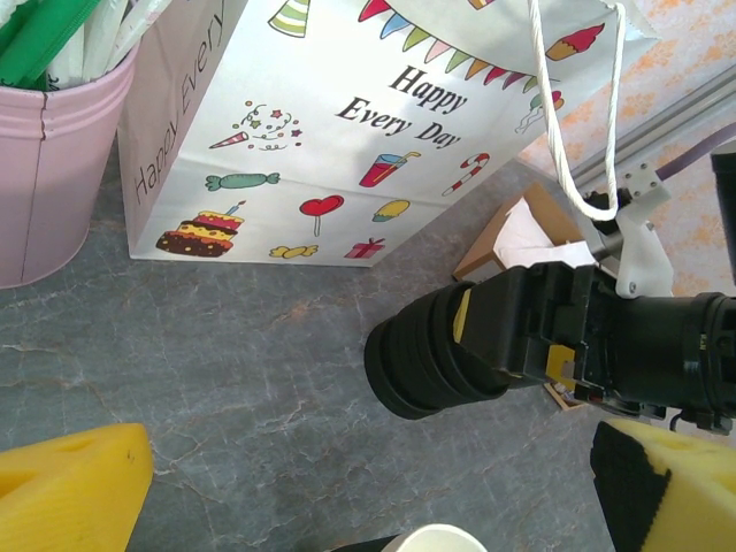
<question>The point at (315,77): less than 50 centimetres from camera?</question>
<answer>yes</answer>
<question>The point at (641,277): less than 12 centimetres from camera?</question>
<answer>no</answer>
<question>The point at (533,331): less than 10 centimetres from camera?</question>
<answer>no</answer>
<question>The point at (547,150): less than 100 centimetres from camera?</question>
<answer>yes</answer>
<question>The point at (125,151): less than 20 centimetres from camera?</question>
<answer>no</answer>
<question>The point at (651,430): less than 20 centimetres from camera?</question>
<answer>yes</answer>
